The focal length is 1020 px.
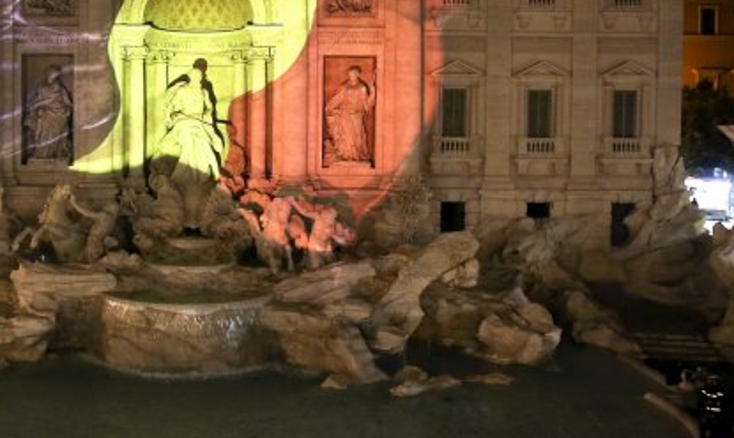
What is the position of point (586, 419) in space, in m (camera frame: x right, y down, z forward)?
(3.49, 3.25, 17.58)

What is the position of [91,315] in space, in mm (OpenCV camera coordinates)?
(-5690, 2006, 20545)

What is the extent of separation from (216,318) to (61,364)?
10.8 feet

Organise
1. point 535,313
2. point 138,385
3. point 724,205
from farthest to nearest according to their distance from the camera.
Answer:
point 724,205
point 535,313
point 138,385

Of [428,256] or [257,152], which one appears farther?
[257,152]

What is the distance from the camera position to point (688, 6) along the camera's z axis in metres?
41.4

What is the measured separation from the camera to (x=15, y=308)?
20.8 metres

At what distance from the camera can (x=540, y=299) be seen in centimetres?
2558

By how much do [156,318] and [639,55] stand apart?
16608mm

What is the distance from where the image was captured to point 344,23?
2806 centimetres

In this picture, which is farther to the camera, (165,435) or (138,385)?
(138,385)

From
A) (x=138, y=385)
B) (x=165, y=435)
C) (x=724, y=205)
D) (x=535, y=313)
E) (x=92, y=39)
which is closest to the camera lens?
(x=165, y=435)

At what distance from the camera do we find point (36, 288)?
20.3 meters

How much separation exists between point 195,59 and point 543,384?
1394 cm

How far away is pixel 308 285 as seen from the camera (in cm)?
2088

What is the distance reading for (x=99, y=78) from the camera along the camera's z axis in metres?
27.0

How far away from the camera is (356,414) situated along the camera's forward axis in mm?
17421

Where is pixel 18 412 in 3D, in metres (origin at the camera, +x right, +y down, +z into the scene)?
(-5.83, 3.27, 16.57)

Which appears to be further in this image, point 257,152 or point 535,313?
point 257,152

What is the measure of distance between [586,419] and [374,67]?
44.8 feet

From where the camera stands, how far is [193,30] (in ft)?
92.7

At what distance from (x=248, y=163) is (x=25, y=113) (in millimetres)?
6368

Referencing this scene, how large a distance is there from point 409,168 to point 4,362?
12886 mm
